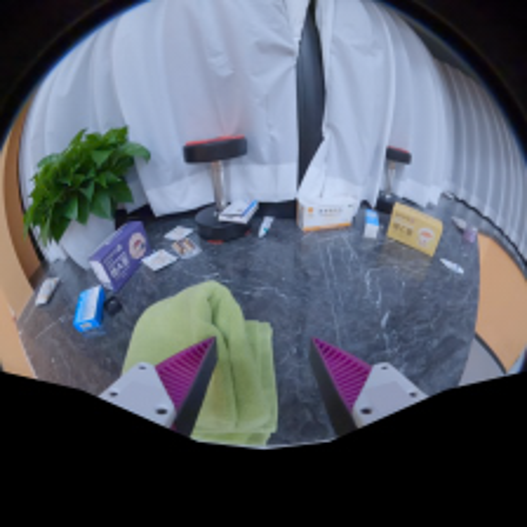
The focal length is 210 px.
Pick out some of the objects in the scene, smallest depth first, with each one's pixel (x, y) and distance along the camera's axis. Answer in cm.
1. green towel: [241, 401], 18.3 cm
2. purple box: [121, 255], 39.9 cm
3. black round stool: [215, 151], 40.2 cm
4. yellow box: [415, 229], 46.6 cm
5. white card: [158, 259], 47.5 cm
6. white blue small box: [370, 217], 54.9 cm
7. white orange box: [311, 217], 54.9 cm
8. white card: [179, 231], 58.9 cm
9. black round stool: [387, 201], 68.5 cm

